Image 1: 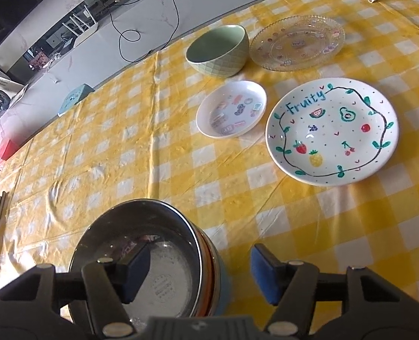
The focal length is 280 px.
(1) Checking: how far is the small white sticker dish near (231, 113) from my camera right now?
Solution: The camera is separated from the small white sticker dish near (231, 113) by 350 millimeters.
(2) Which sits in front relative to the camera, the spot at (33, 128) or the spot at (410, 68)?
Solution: Looking at the spot at (33, 128) and the spot at (410, 68), the camera sits closer to the spot at (410, 68).
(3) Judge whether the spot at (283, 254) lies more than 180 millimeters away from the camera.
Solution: Yes
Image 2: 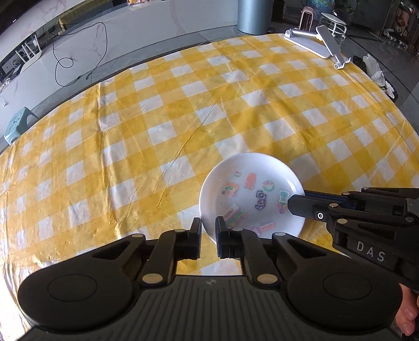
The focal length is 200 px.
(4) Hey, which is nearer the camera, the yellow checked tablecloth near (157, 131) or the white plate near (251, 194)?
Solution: Weighing the yellow checked tablecloth near (157, 131) against the white plate near (251, 194) for camera distance, the nearer is the white plate.
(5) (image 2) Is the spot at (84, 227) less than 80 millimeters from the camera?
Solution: No
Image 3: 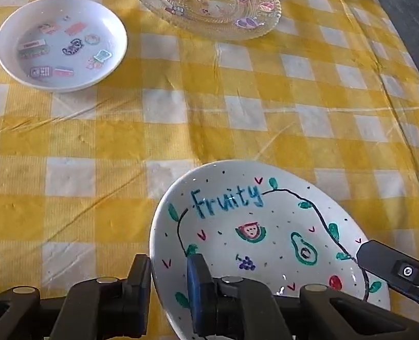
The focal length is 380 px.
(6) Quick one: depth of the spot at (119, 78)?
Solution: Looking through the camera, the spot at (119, 78) is about 262 millimeters away.
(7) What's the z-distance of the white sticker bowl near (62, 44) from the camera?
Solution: The depth at the white sticker bowl near (62, 44) is 255 millimeters.
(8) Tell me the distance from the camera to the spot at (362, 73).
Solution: The camera sees the spot at (362, 73) at a depth of 356 millimeters.
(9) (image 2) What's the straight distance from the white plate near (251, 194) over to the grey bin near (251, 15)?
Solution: In the real scene, the white plate near (251, 194) and the grey bin near (251, 15) are separated by 1330 millimeters, point to point.
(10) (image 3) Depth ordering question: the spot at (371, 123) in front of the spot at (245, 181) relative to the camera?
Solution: No
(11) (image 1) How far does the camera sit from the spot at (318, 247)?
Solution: The range from the camera to the spot at (318, 247) is 222 millimeters.
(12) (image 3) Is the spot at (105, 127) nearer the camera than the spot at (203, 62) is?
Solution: Yes
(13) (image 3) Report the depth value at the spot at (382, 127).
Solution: The spot at (382, 127) has a depth from the camera of 329 millimeters.
